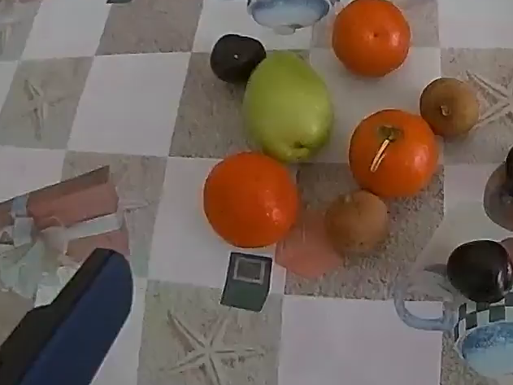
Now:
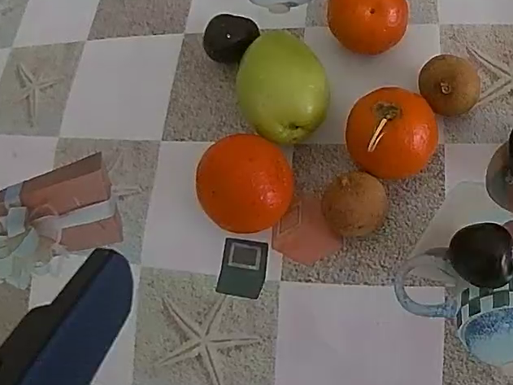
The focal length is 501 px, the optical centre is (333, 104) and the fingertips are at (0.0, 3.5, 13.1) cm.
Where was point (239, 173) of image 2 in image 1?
[245, 190]
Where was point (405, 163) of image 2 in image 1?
[405, 182]
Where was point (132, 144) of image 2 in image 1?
[140, 159]
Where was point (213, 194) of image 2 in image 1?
[219, 209]
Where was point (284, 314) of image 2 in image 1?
[287, 327]
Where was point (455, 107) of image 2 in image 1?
[455, 128]
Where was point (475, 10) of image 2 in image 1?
[475, 34]
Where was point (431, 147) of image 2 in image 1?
[431, 167]
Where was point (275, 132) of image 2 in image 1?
[280, 151]
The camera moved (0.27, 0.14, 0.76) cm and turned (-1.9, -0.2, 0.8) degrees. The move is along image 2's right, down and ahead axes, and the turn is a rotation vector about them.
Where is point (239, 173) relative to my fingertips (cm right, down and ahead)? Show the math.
Match in image 1: (245, 190)
Lens distortion: small
With the camera's turn undone = (245, 190) rotated by (1.9, 0.2, -0.8) degrees = (248, 174)
Disparity in x = 248 - 239 = 9 px, too small to triangulate
Depth ≈ 18.9 cm
Right of the camera = (x - centre x) * depth / focal length = (239 - 333) * 18.9 / 501 = -3.5 cm
Down from the camera = (y - centre y) * depth / focal length = (173 - 104) * 18.9 / 501 = 2.6 cm
From the fingertips = (right, down, depth) - fingertips = (-3.5, 2.6, 18.9) - (0.0, 3.5, 13.1) = (-3.5, -0.9, 5.8) cm
Would the fingertips close on that exact spot? no
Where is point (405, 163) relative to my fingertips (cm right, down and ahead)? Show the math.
Match in image 1: (405, 182)
Lens distortion: small
With the camera's turn undone = (405, 182) rotated by (1.9, 0.2, -0.8) degrees = (407, 164)
Disparity in x = 407 - 405 = 2 px, too small to triangulate
Depth ≈ 19.2 cm
Right of the camera = (x - centre x) * depth / focal length = (405 - 333) * 19.2 / 501 = 2.8 cm
Down from the camera = (y - centre y) * depth / focal length = (163 - 104) * 19.2 / 501 = 2.3 cm
From the fingertips = (right, down, depth) - fingertips = (2.8, 2.3, 19.2) - (0.0, 3.5, 13.1) = (2.8, -1.2, 6.1) cm
Would the fingertips close on that exact spot? no
